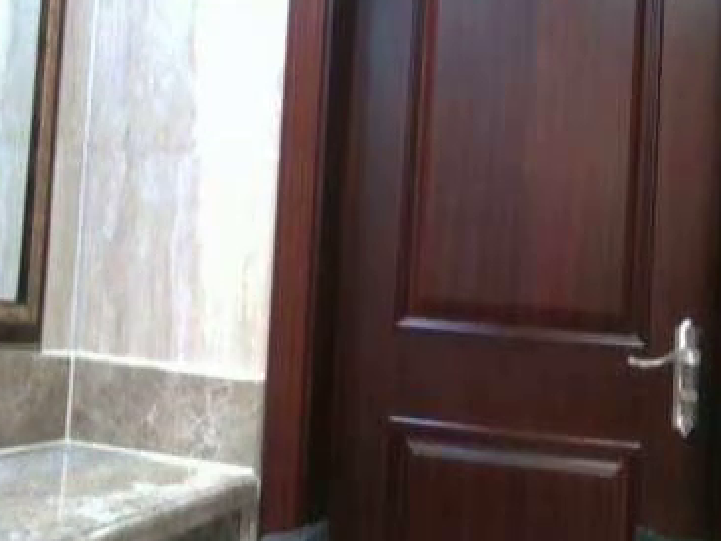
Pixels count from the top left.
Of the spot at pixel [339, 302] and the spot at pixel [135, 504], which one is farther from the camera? the spot at pixel [339, 302]
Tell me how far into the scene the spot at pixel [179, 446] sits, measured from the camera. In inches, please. approx. 45.5 in
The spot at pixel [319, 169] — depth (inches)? approx. 45.1 in
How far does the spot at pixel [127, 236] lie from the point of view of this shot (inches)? approx. 49.1 in
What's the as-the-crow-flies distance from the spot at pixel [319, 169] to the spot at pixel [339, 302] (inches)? approx. 7.5 in
